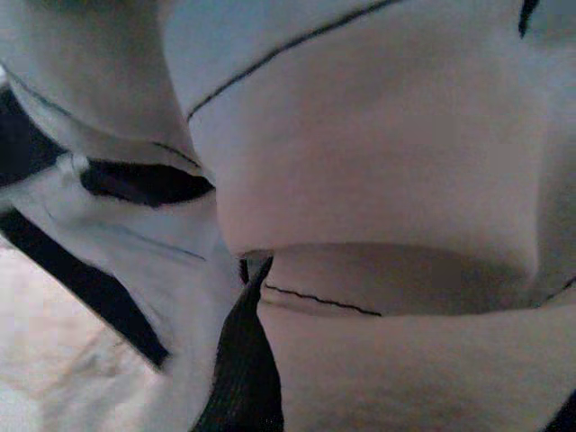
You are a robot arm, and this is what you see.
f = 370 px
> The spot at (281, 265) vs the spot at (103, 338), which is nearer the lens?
the spot at (281, 265)
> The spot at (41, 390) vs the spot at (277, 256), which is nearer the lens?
the spot at (277, 256)
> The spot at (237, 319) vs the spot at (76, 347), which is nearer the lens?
the spot at (237, 319)
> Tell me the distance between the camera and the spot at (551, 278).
approx. 0.060 m
